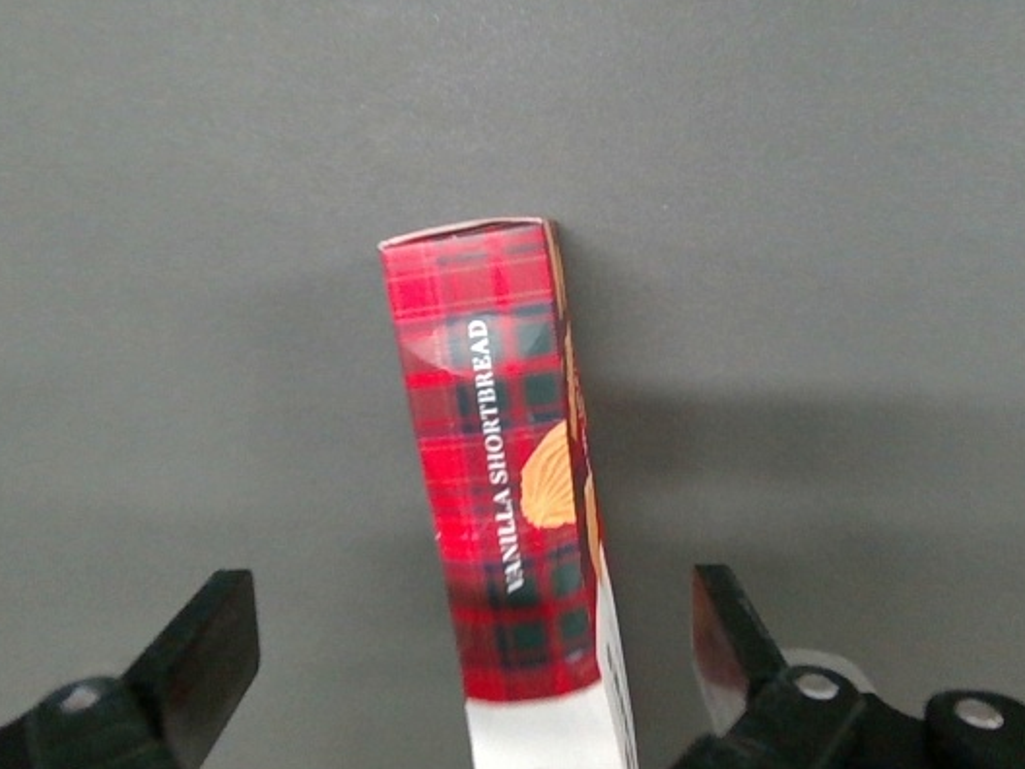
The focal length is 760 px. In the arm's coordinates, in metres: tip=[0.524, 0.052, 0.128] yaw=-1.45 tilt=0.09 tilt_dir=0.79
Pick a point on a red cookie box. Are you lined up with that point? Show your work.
Red cookie box: at (501, 478)
Where the gripper would land: (480, 529)
Gap right in the image ≈ 0.006 m
Gap up in the image ≈ 0.013 m
Image right, in the arm's axes = (cos(yaw), sin(yaw)) = (cos(-1.45), sin(-1.45)) = (0.121, -0.993)
Image up, in the arm's axes = (-sin(yaw), cos(yaw)) = (0.993, 0.121)
Move = gap right × image right + gap up × image up = 0.006 × (0.121, -0.993) + 0.013 × (0.993, 0.121) = (0.014, -0.004) m
New position = tip + move = (0.524, 0.052) + (0.014, -0.004) = (0.538, 0.048) m
Distance to move = √(0.014² + (-0.004)²) = 0.015 m
Lined up (within 0.02 m)? 0.015 < 0.02, so yes
